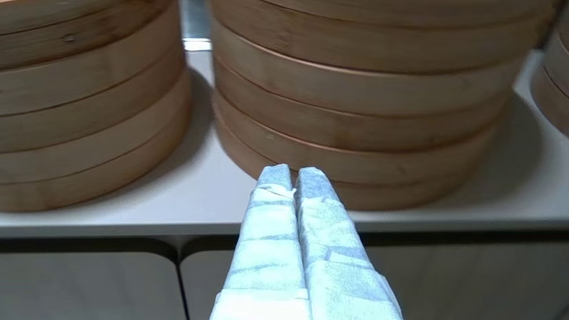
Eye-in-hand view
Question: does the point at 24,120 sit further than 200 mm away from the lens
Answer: Yes.

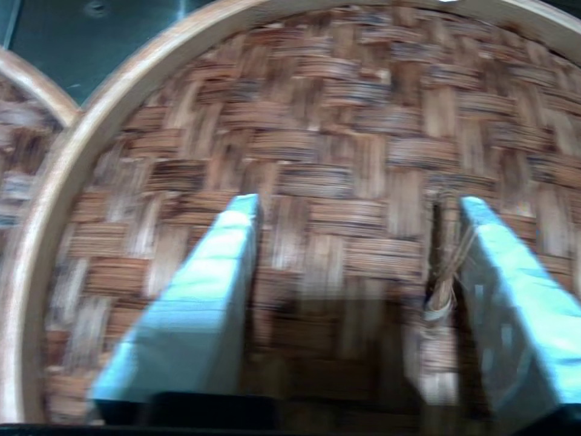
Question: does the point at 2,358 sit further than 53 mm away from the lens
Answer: Yes.

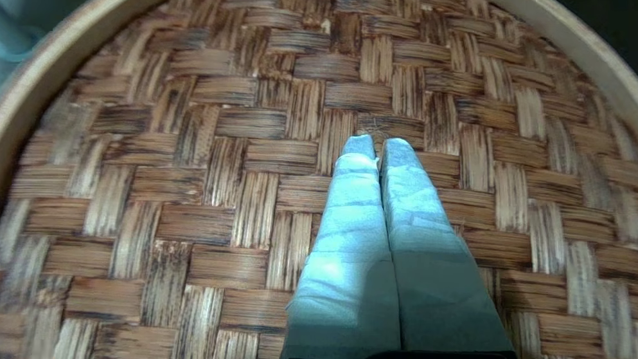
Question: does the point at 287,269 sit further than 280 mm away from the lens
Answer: No.

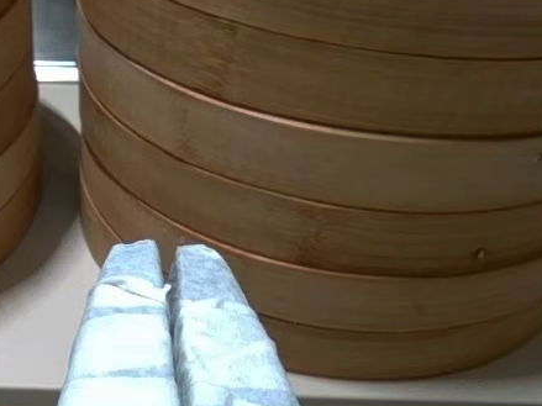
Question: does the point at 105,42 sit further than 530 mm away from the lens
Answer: No.

